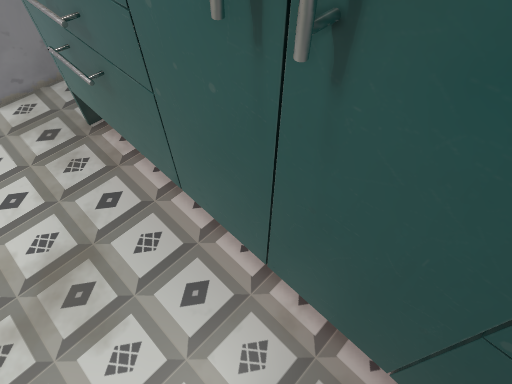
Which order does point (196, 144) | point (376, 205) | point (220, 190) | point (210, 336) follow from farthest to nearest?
point (210, 336) → point (220, 190) → point (196, 144) → point (376, 205)

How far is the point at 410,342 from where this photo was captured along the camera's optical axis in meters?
0.442

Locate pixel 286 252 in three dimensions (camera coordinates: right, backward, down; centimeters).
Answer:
(5.4, -56.5, 10.8)

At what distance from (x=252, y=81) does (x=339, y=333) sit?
63.1 centimetres

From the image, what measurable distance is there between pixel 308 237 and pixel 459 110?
0.959 feet

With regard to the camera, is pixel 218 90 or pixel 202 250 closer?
pixel 218 90

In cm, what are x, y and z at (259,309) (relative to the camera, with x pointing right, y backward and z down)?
(0.9, -77.5, 28.7)

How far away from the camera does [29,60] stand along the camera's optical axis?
4.003ft

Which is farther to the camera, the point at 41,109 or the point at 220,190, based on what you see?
the point at 41,109

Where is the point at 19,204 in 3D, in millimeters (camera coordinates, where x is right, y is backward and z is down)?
(-711, -955, 38)

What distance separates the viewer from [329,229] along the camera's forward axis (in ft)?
1.381

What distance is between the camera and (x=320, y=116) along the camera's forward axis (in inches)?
12.32

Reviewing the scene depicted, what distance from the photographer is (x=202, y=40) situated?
14.87 inches

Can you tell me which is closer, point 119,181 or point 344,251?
point 344,251

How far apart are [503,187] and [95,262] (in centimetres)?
88.5

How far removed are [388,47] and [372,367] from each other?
2.306ft

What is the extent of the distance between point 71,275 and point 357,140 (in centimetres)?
82.2

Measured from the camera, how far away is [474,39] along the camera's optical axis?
188mm

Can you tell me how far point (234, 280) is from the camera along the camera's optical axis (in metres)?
0.819

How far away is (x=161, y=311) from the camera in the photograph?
2.527ft

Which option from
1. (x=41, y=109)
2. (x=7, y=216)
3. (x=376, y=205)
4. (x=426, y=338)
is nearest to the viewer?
(x=376, y=205)

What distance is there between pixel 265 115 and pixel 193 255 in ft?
1.902

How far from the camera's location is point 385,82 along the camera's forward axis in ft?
0.799
